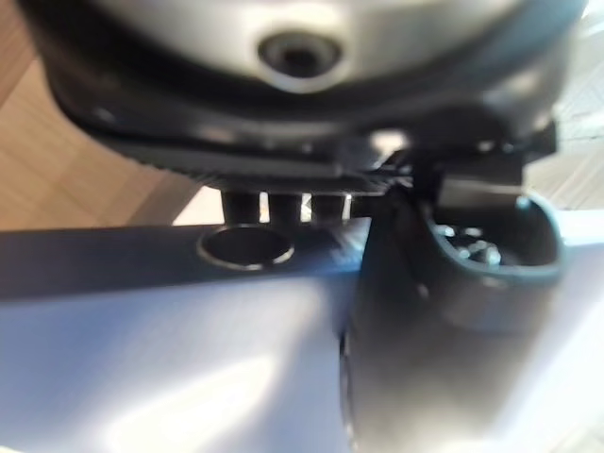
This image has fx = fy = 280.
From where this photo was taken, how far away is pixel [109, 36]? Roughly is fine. I'd estimate 0.04 m.
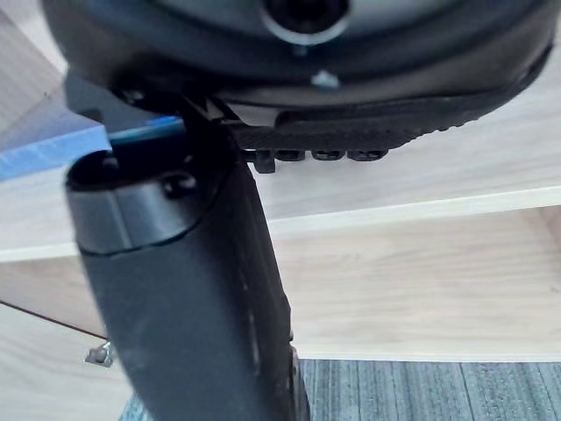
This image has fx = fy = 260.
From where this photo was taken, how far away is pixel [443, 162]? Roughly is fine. I'd estimate 0.15 m.
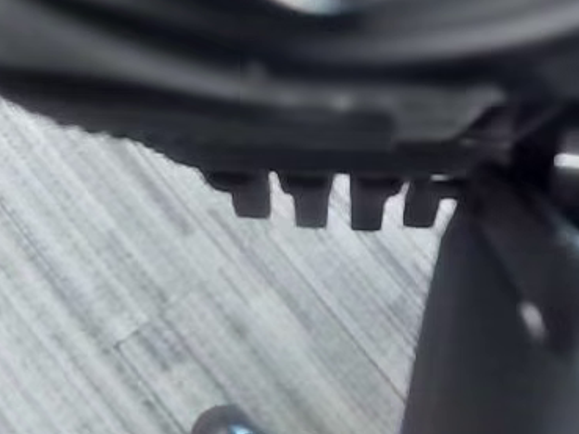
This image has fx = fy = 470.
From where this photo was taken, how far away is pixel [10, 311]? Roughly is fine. I'd estimate 0.50 m.
